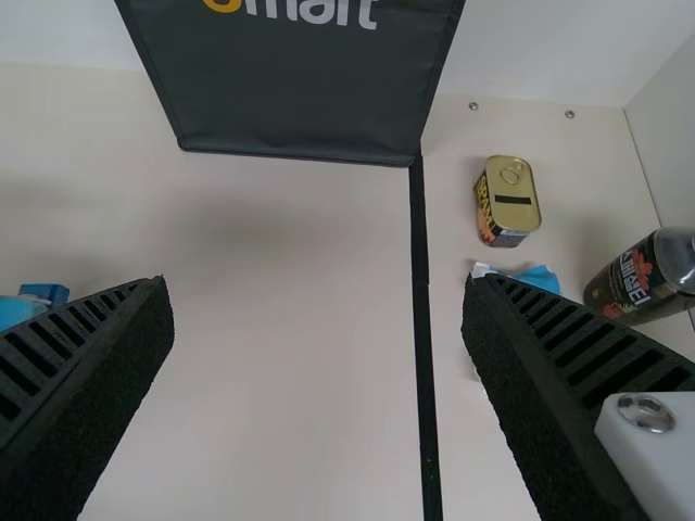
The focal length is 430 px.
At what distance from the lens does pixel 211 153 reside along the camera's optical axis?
0.526 m

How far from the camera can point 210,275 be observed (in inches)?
18.10

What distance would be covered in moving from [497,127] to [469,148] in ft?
0.192

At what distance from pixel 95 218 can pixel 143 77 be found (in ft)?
0.722

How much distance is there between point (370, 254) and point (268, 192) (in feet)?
0.470

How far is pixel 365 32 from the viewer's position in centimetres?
38.1

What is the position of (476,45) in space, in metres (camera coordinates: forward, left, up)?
(0.534, -0.161, 0.271)

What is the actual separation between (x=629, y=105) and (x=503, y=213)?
0.317 meters

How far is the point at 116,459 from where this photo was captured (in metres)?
0.380

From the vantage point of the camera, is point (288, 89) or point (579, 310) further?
point (288, 89)

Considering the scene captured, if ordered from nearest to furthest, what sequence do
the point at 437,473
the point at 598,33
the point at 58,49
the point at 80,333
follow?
the point at 80,333
the point at 437,473
the point at 598,33
the point at 58,49

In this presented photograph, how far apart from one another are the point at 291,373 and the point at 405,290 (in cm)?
15.0

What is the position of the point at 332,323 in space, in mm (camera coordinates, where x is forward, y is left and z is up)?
(447, 16, -67)

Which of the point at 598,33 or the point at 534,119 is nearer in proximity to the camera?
the point at 598,33

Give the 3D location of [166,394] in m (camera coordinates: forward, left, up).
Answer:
(0.406, 0.174, -0.129)

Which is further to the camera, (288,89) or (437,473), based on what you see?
(288,89)

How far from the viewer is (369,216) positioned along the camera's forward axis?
1.656ft

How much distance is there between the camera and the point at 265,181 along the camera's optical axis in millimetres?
515

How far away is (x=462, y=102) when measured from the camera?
23.38 inches

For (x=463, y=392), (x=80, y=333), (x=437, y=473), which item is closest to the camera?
(x=80, y=333)

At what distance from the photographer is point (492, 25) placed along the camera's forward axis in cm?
51.0

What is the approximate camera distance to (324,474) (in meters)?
0.387

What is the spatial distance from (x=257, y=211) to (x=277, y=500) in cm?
30.0
